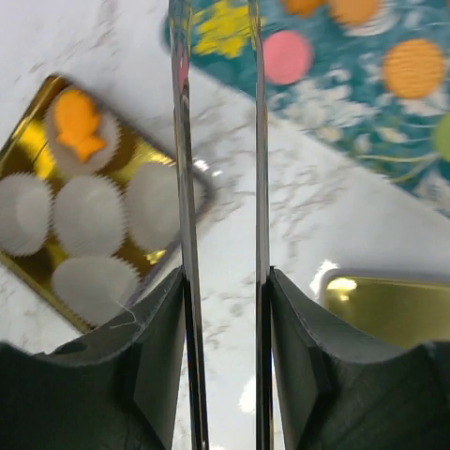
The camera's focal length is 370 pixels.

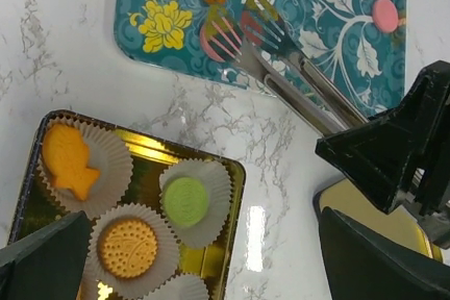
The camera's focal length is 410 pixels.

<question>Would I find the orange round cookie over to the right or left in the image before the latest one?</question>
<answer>Right.</answer>
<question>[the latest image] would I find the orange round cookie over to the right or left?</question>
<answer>Left.</answer>
